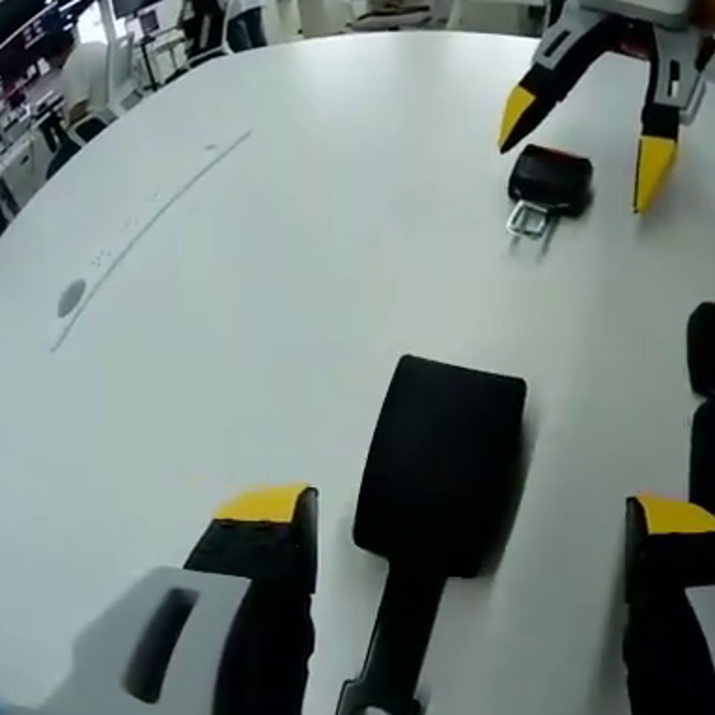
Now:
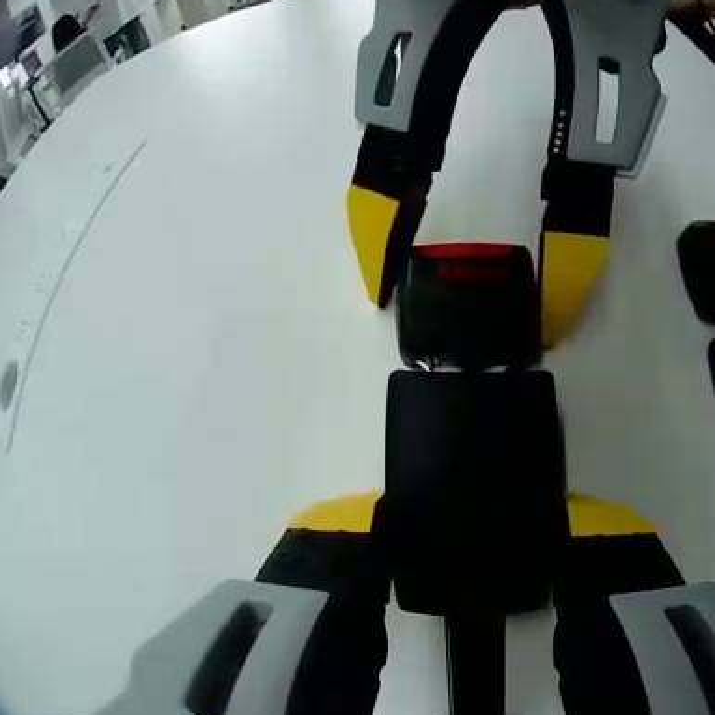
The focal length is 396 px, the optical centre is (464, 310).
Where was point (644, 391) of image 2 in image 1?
[626, 438]
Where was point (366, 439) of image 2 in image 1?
[376, 414]
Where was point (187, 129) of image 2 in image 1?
[294, 129]
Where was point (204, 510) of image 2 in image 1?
[219, 435]
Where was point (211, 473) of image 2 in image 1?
[238, 407]
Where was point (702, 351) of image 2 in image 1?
[688, 419]
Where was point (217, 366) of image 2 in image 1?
[271, 327]
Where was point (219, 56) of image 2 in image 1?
[334, 72]
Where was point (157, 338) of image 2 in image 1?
[226, 292]
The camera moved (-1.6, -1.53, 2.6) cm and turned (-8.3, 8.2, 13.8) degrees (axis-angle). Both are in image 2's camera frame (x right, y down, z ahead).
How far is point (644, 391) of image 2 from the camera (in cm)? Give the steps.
Same point in image 1: (626, 438)
Lens distortion: too large to triangulate
Estimated depth ≈ 14.2 cm
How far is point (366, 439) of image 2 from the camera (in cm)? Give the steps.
Same point in image 1: (376, 414)
Lens distortion: too large to triangulate
Estimated depth ≈ 13.5 cm
